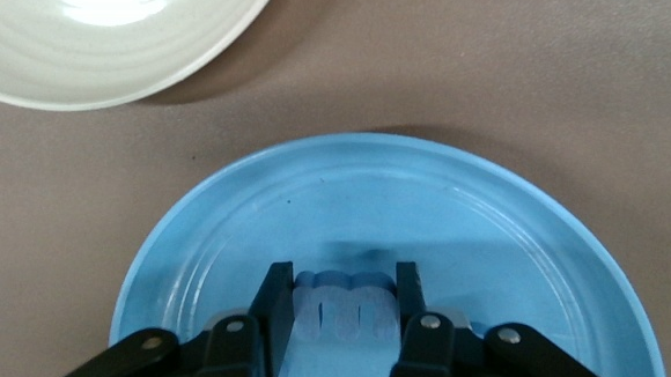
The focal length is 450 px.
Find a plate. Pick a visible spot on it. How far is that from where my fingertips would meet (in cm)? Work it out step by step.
Where the fingertips would meet: pixel (343, 286), depth: about 16.4 cm
Plate: pixel (351, 202), depth: about 17.0 cm
Ahead = object depth - fingertip depth = 17.0 - 16.4 = 0.6 cm
Right of the fingertips: about 0.3 cm
Down from the fingertips: about -2.9 cm
Distance = sqrt(ahead^2 + right^2 + down^2) = sqrt(0.6^2 + 0.3^2 + (-2.9)^2) = 3.0 cm
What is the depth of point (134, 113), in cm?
18.5
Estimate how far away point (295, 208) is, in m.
0.173
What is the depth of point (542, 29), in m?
0.160
